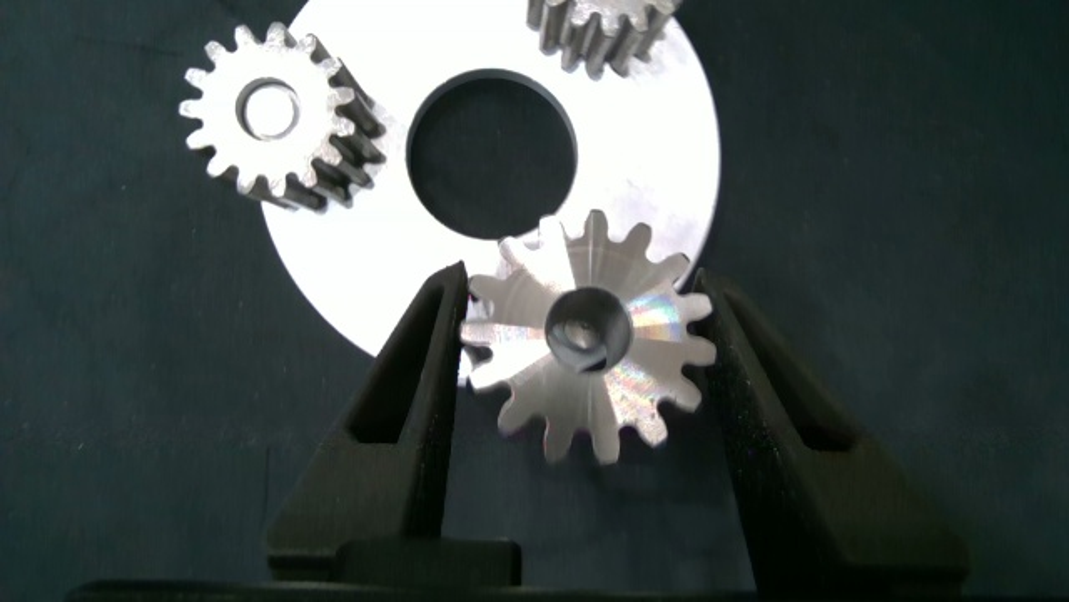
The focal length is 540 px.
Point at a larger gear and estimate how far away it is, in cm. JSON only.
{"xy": [580, 331], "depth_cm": 10.6}
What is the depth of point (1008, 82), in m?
0.177
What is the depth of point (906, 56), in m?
0.174
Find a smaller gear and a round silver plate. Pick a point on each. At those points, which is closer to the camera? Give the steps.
Smaller gear: at (291, 126), depth ≈ 12.9 cm
Round silver plate: at (361, 253), depth ≈ 15.6 cm
Depths: 12.9 < 15.6
Closer to the camera: smaller gear
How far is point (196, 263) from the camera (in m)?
0.159
